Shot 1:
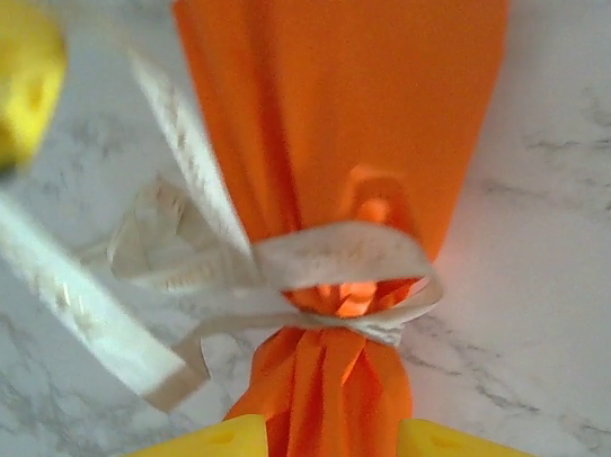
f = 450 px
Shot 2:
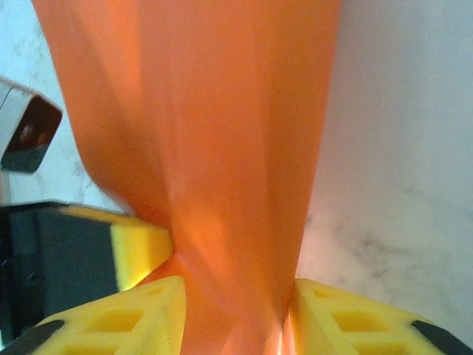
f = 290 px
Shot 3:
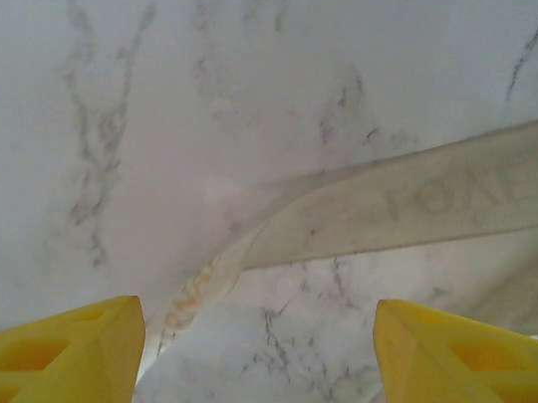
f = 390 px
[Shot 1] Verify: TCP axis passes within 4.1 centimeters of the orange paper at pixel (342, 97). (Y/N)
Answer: N.
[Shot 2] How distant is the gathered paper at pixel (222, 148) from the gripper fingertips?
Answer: About 6.1 centimeters from the gathered paper at pixel (222, 148).
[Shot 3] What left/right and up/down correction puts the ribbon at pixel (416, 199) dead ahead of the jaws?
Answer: The move is 4.2 centimeters to the right and 2.0 centimeters up.
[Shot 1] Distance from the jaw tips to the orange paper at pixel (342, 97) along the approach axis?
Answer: 11.4 centimeters or so.
